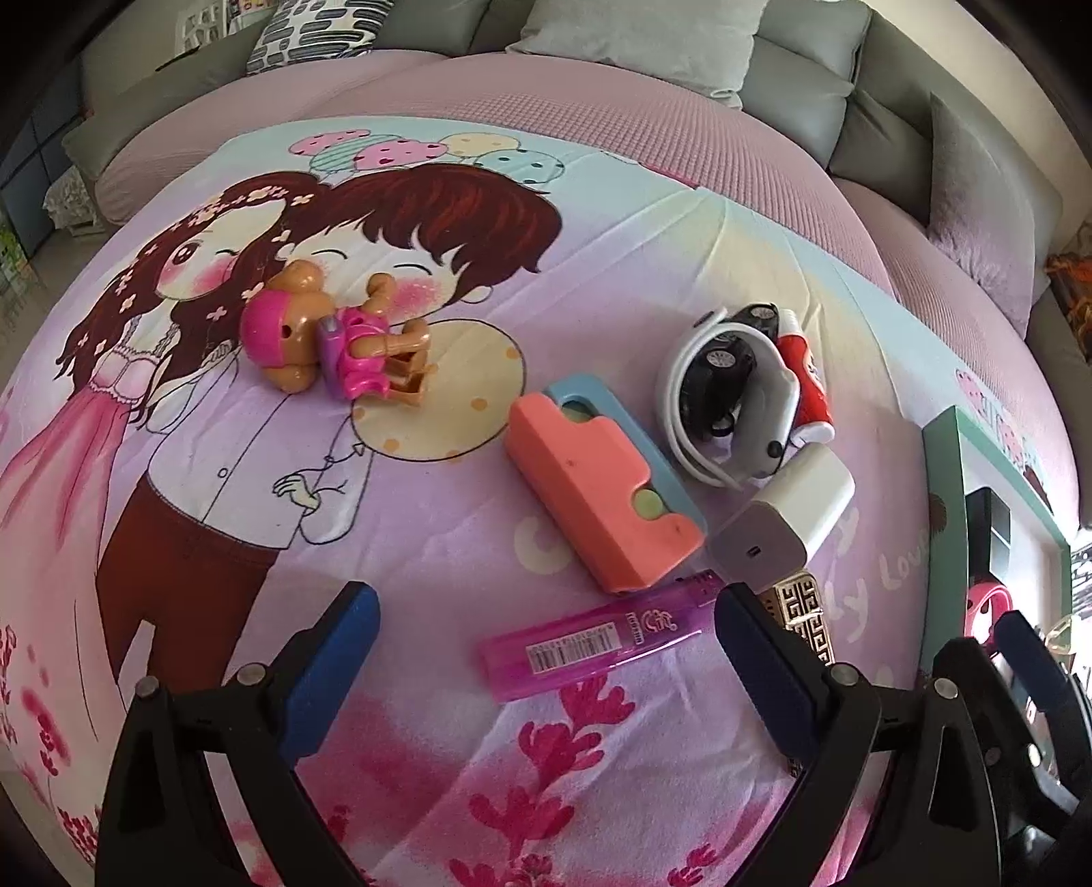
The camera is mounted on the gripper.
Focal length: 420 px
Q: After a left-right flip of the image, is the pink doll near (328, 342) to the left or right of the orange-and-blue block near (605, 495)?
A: right
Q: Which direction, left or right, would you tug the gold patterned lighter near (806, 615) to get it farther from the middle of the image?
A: right
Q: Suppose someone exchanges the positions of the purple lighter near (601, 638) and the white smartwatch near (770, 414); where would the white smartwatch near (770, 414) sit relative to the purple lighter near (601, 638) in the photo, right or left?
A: left
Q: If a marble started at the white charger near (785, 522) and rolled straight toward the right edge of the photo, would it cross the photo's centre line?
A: no
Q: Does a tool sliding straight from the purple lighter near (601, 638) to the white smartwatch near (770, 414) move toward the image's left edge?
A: no
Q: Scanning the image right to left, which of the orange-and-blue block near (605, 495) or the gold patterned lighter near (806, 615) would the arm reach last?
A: the orange-and-blue block
